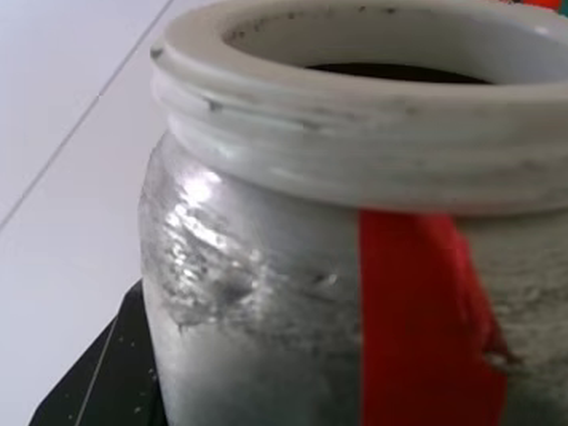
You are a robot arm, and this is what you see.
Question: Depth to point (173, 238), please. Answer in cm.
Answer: 6 cm

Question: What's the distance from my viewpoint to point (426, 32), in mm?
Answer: 69 mm

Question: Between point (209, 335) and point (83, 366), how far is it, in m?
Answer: 0.02 m

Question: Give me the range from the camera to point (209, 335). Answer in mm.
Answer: 56 mm

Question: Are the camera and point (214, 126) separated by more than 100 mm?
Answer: no

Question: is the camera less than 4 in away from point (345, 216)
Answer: yes

